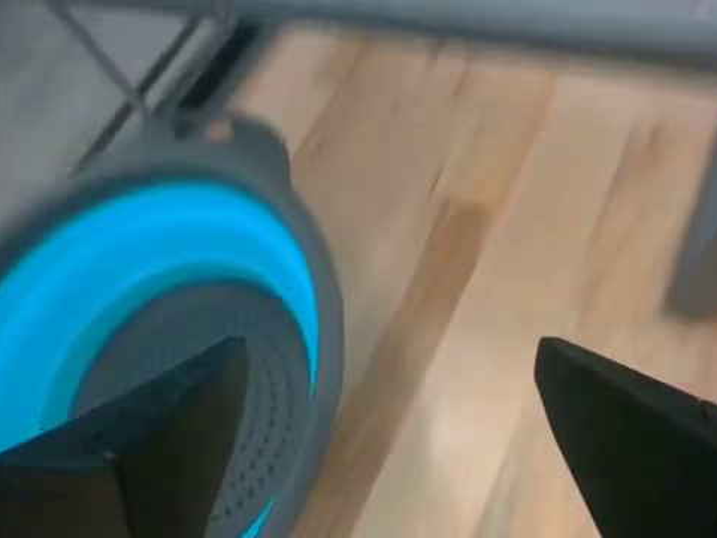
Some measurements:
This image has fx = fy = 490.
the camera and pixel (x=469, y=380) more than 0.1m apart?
Yes
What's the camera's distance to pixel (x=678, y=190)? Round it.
About 22cm from the camera.
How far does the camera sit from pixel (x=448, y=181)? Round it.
About 26cm from the camera.
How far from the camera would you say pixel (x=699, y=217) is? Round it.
About 21cm from the camera.
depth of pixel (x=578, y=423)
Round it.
It's 9cm away.
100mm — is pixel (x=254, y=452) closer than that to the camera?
No
